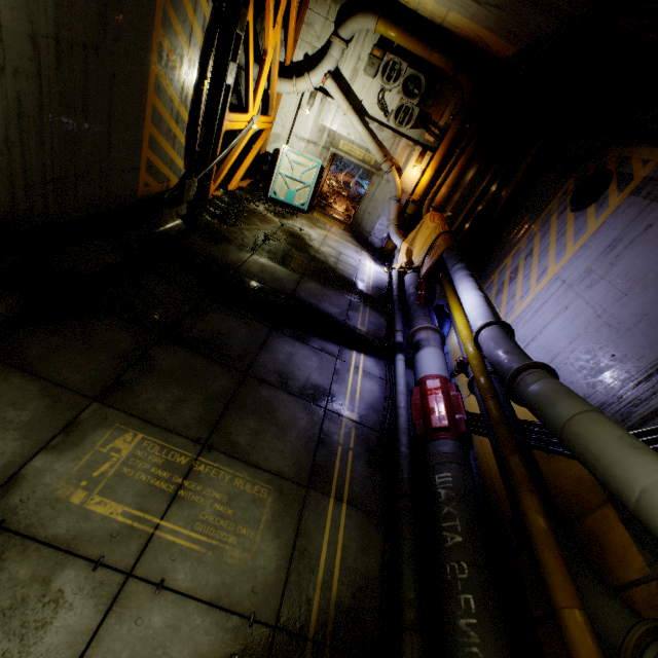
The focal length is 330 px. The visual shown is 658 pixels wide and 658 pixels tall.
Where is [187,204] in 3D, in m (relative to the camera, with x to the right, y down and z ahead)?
(-3.92, -3.46, 9.12)

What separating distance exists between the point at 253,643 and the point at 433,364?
5.35 metres

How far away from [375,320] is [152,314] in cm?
549

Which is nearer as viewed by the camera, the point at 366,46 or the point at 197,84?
the point at 197,84

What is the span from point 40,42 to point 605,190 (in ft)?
28.7

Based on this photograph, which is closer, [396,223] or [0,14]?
[0,14]

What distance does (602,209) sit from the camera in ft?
19.3

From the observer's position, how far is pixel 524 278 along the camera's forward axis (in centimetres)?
718

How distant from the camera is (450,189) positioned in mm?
12234

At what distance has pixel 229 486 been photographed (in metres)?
4.09

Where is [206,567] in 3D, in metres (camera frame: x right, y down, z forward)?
(-1.26, 2.45, 3.38)

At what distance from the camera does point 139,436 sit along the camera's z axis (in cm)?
410

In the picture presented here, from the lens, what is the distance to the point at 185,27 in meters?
5.96

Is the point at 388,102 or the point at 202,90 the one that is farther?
the point at 388,102

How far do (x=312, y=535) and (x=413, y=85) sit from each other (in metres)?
13.3

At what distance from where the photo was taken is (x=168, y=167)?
7.36 metres

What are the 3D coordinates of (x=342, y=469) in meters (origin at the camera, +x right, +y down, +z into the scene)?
(0.21, 2.12, 4.96)

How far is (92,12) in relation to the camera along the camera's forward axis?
425cm

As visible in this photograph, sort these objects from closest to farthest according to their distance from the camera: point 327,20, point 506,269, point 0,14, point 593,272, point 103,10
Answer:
point 0,14, point 103,10, point 593,272, point 506,269, point 327,20

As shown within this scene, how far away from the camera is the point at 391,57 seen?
10.8m

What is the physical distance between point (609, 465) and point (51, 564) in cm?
491

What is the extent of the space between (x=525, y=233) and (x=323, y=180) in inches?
382

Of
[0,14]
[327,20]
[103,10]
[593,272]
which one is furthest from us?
[327,20]
